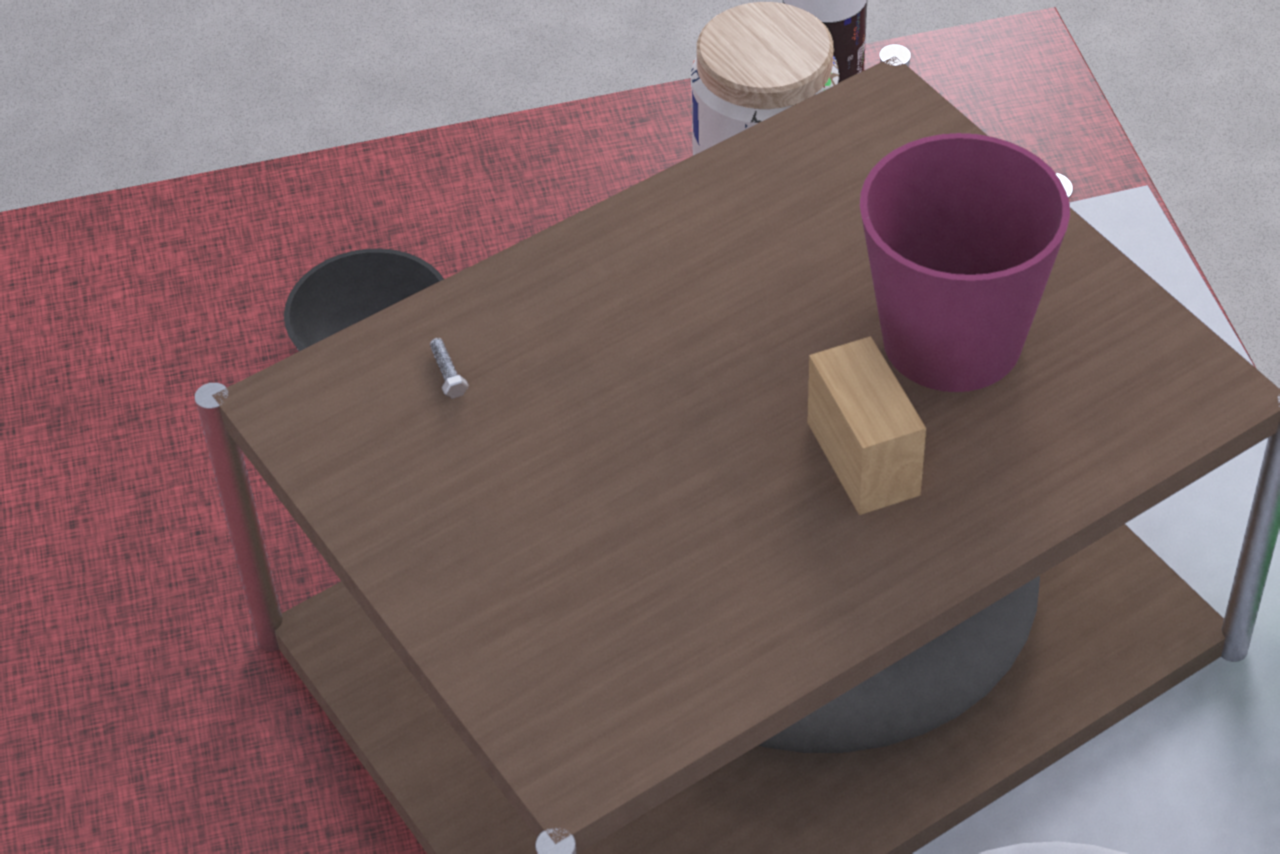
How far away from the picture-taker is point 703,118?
131.4 centimetres

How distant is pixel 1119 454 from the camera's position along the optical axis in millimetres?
1042

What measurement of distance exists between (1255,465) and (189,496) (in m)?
0.541

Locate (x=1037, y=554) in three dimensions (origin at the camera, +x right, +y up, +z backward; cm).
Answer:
(16.0, -5.1, -101.0)

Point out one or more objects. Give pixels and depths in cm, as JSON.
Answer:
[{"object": "cup", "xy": [961, 231], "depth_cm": 108.0}]

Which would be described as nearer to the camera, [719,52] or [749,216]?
[749,216]

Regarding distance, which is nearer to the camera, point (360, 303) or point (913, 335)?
point (913, 335)

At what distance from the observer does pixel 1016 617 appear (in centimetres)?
117.5

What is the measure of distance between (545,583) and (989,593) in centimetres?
17.8

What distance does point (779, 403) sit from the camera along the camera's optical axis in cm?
106.6

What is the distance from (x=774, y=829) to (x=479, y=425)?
0.229m

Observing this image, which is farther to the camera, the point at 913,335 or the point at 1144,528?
the point at 1144,528

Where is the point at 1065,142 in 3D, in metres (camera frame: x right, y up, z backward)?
(0.242, 0.162, -1.425)

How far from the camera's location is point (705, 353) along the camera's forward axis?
108.6 cm

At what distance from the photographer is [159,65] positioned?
2.620m

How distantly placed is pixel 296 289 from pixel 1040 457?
0.463 metres

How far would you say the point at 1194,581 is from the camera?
122.1cm

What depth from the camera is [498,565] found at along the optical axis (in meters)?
1.015
